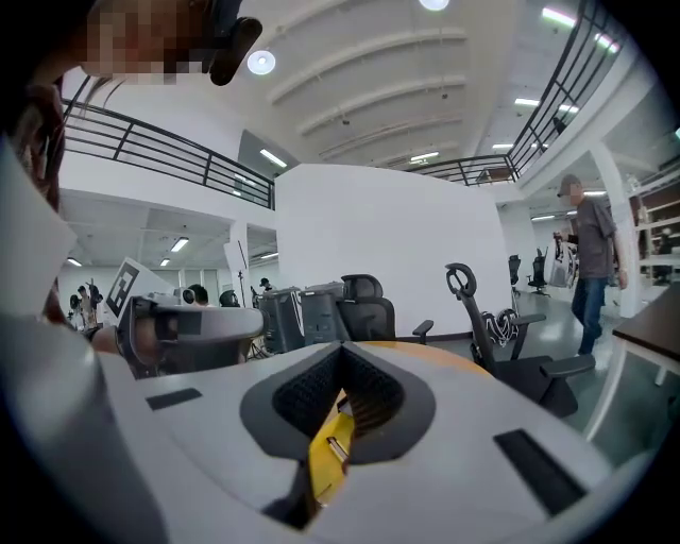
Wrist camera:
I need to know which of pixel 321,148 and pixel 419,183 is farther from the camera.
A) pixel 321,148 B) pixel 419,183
A)
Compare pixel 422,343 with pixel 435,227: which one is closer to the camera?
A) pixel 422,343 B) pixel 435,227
A)
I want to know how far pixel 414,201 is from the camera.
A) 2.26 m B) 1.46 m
A)
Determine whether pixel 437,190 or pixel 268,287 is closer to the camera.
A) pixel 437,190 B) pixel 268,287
A)
